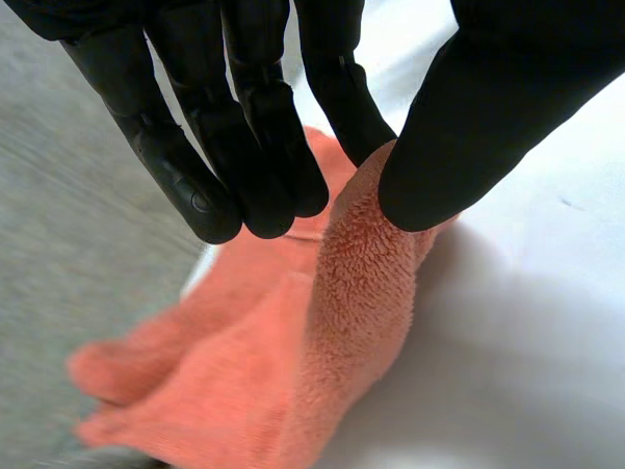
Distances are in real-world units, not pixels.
point-to-point distance the spot at pixel [197, 239]–the spot at pixel [19, 367]:
30cm
the spot at pixel [112, 142] depth:
61cm
the spot at pixel [8, 416] distance to camera:
52cm
camera depth of the spot at pixel [17, 454]:
52cm
